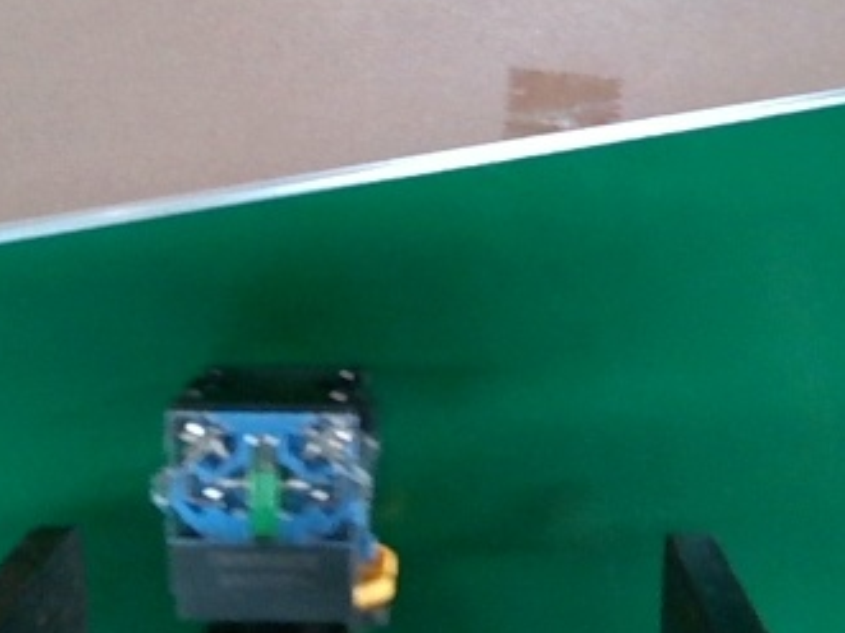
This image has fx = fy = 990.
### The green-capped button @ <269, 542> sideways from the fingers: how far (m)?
Left by 0.02 m.

